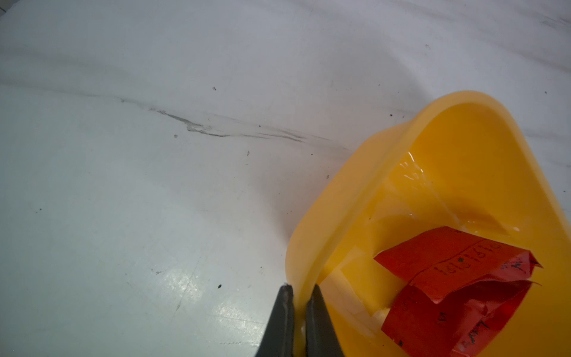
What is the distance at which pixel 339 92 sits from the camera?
0.175 metres

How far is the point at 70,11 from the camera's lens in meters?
0.135

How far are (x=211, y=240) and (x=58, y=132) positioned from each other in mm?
122

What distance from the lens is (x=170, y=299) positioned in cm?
14.8

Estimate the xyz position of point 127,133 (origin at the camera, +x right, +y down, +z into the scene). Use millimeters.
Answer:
(-115, -30, 142)

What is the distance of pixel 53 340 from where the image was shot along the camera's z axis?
0.133m

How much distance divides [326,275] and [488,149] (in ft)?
0.457

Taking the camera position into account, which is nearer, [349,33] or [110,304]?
[110,304]

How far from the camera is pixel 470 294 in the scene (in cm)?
11.5

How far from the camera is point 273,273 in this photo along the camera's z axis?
164 mm

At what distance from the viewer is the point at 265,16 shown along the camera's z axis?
0.162 meters

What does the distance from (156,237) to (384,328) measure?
17.8cm

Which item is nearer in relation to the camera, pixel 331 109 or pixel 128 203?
pixel 128 203

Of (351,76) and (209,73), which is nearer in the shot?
(209,73)

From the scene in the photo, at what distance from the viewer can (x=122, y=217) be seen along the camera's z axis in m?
0.141

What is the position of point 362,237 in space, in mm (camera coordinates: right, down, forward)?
(63, 48, 170)

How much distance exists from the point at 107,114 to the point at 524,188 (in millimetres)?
291

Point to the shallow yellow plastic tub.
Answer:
(365, 160)
